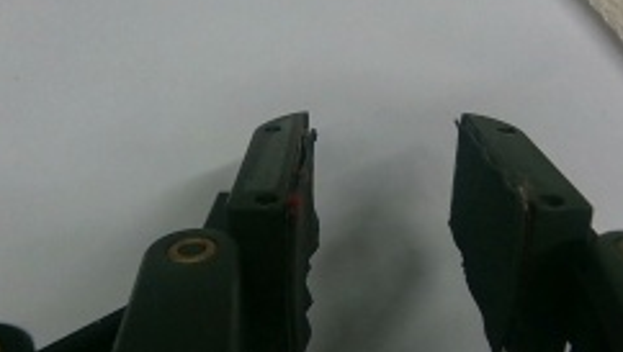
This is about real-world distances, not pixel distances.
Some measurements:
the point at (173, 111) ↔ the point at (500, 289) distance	3.5 in
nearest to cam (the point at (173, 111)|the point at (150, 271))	The point at (150, 271)
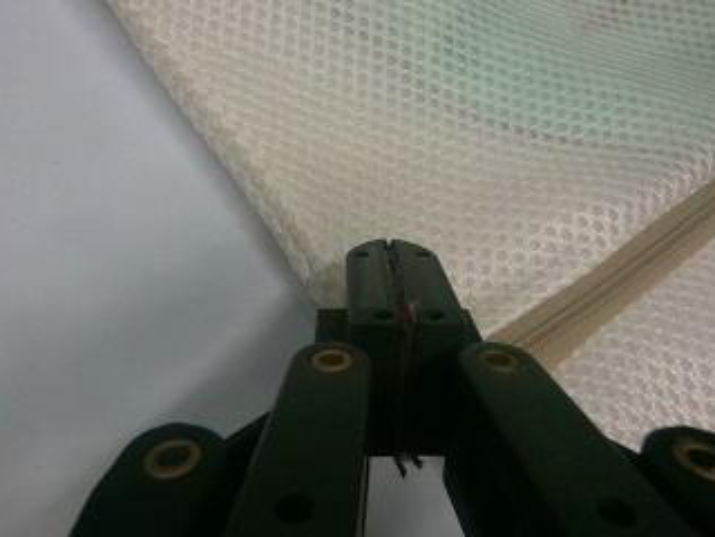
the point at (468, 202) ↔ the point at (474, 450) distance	3.0 in
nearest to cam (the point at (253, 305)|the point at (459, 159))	The point at (253, 305)
